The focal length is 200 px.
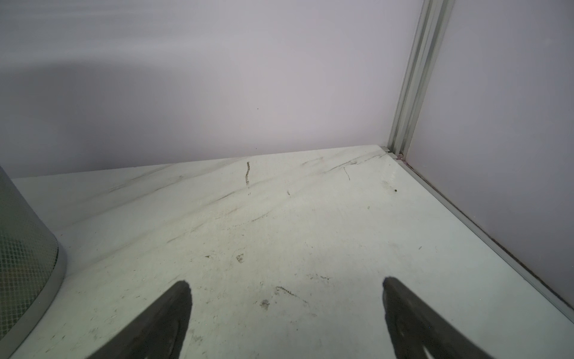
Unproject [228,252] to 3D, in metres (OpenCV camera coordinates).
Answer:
(-0.064, 0.084, 0.233)

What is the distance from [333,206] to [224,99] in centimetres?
26.5

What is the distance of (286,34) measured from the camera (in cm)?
33.4

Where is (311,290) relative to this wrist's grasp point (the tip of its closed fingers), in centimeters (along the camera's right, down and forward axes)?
(2.7, 5.5, 10.2)

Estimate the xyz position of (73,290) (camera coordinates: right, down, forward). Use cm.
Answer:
(-21.2, 10.9, 20.3)

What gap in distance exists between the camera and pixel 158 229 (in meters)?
0.264

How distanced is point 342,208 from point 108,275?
287mm

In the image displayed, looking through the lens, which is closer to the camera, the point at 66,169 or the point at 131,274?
the point at 131,274

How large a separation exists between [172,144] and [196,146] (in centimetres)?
4.5

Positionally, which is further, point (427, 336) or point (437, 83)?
point (437, 83)

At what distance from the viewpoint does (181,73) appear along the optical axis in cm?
34.5

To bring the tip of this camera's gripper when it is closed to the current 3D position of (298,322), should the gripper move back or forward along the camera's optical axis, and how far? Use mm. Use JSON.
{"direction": "forward", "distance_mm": 80}

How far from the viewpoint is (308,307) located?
0.185 m

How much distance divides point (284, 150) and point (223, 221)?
217 millimetres

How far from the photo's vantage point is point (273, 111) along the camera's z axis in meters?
0.396

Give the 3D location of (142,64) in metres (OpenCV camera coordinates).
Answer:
(-0.233, -0.169, 0.331)

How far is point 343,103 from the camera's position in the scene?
40.6cm

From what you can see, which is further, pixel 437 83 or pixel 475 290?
pixel 437 83

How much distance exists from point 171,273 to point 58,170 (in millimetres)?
391

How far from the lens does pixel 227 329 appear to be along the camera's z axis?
0.173 metres

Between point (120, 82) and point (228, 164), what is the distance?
0.217 metres

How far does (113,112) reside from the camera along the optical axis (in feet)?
1.188

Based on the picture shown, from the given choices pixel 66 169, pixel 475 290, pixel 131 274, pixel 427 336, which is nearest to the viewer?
pixel 427 336

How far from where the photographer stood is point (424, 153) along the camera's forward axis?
0.400 m

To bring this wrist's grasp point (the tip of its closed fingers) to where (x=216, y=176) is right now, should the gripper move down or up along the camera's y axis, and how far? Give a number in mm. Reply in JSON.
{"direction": "up", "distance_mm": 49}

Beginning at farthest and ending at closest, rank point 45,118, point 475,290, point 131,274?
point 45,118, point 131,274, point 475,290

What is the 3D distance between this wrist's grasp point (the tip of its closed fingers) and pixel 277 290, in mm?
117
